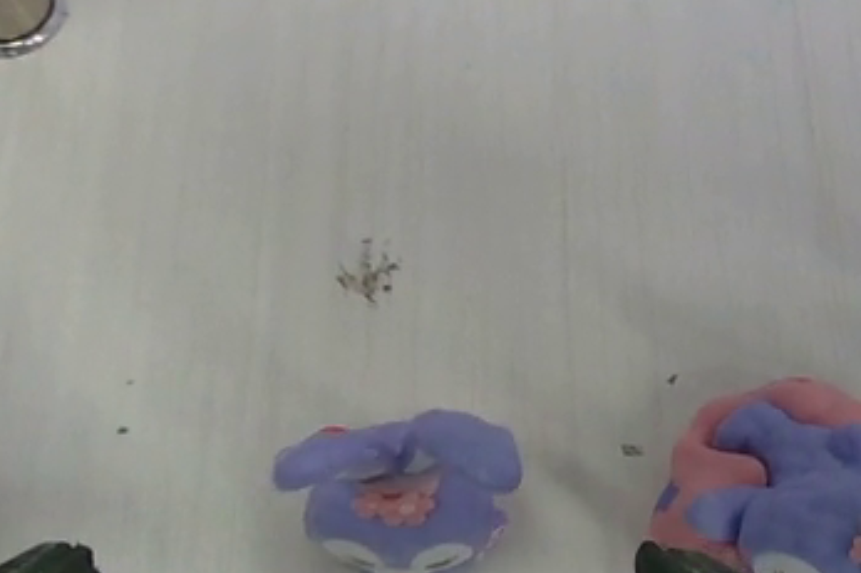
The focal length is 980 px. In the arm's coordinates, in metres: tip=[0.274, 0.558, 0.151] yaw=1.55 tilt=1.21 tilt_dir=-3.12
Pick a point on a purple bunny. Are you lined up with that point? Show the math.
Purple bunny: at (405, 494)
Spot straight below the gripper: (372, 568)
Offset right in the picture ~ 0.008 m
Offset up in the picture ~ 0.009 m
Picture right, in the arm's axes = (cos(yaw), sin(yaw)) = (cos(1.55), sin(1.55)) = (0.021, 1.000)
Picture up, in the arm's axes = (-sin(yaw), cos(yaw)) = (-1.000, 0.021)
Move = offset right * picture right + offset up * picture up = 0.008 * (0.021, 1.000) + 0.009 * (-1.000, 0.021) = (-0.009, 0.008) m
Target = tip + move = (0.274, 0.558) + (-0.009, 0.008) = (0.265, 0.566) m
Length of the move = sqrt((-0.009)**2 + 0.008**2) = 0.012 m
Lined up (within 0.02 m)? 0.012 < 0.02, so yes
